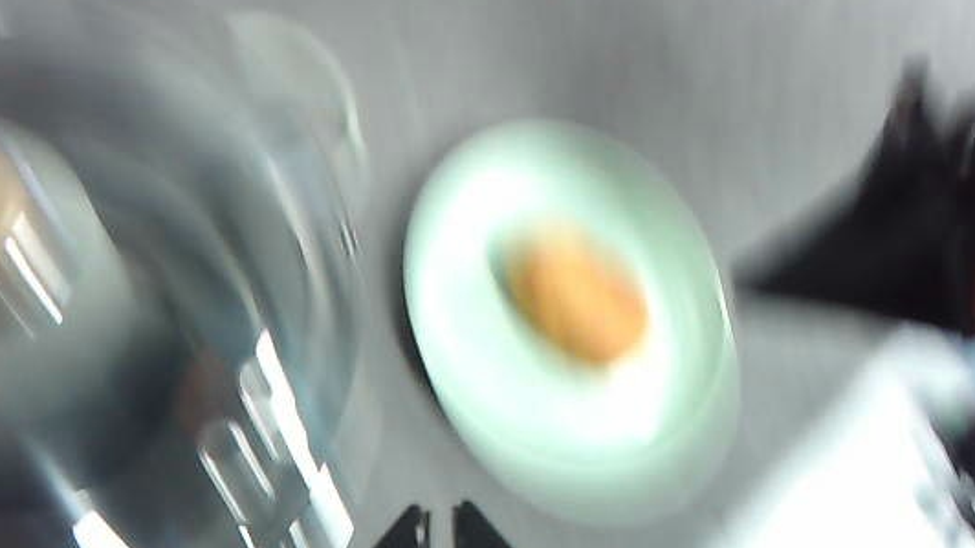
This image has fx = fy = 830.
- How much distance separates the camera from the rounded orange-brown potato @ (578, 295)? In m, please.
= 0.456
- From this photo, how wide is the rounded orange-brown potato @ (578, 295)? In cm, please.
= 5.8
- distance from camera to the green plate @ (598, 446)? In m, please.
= 0.477
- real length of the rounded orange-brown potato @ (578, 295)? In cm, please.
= 9.1
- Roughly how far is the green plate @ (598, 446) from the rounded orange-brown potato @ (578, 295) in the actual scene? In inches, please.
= 3.5
